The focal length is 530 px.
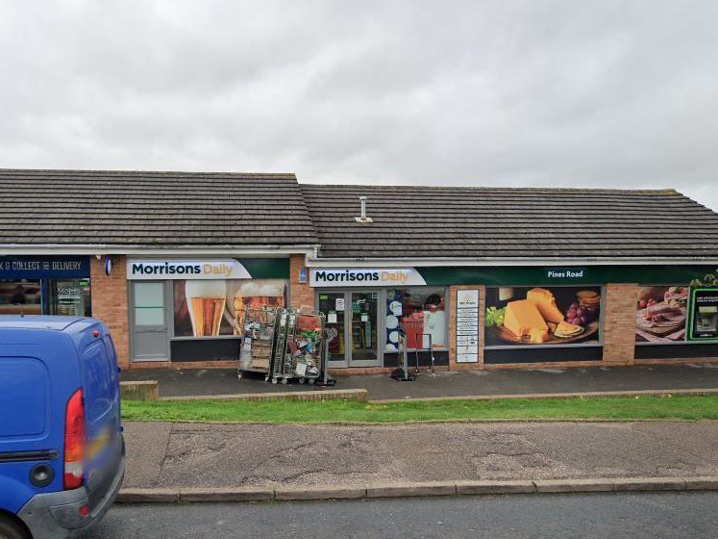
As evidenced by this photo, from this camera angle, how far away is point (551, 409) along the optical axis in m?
9.06

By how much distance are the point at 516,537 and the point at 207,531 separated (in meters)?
2.91

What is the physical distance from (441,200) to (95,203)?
954cm

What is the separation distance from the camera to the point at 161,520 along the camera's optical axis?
5.33m

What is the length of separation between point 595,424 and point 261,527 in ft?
17.5

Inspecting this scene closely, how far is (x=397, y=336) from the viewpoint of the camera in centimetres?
1303

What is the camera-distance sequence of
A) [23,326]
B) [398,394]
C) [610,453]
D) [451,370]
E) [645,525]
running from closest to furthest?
[23,326] → [645,525] → [610,453] → [398,394] → [451,370]

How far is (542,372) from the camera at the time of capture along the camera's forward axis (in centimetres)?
1285

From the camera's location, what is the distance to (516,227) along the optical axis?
1484 centimetres

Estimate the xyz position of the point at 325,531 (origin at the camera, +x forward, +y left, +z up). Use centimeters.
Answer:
(510, 31, -249)

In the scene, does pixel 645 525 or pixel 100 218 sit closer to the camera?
pixel 645 525

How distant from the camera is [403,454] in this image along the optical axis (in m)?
6.75

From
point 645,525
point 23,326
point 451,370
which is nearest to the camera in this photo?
point 23,326

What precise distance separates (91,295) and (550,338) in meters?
11.2

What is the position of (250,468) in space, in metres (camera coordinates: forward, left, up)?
(6.32, 1.26, -2.32)

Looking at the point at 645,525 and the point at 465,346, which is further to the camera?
the point at 465,346

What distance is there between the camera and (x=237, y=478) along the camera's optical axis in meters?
6.05

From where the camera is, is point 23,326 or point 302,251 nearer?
point 23,326

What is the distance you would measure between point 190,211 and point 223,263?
2.14m

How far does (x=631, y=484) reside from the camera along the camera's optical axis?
236 inches

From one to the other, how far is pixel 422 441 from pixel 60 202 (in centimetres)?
1142

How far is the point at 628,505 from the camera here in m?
5.63

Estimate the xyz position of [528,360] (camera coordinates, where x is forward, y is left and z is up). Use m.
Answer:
(13.49, -4.36, -2.34)
